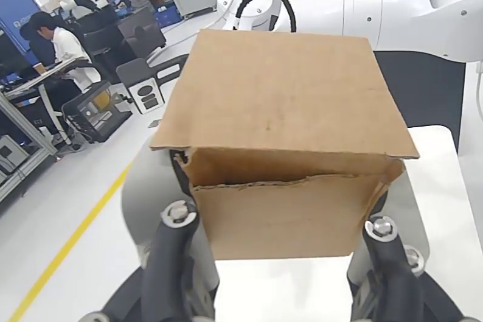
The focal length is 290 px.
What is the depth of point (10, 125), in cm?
268.4
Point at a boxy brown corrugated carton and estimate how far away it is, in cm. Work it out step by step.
Location: (292, 133)
Edge pixels: (151, 142), (415, 149)
Span in the image = sqrt((415 - 151)**2 + (149 - 142)**2) = 264 px
Real span ~ 8.5 cm
Distance = focal length * real span / span in the image = 290 * 8.5 / 264 = 9.3 cm
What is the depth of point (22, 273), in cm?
177.6
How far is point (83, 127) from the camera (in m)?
2.78
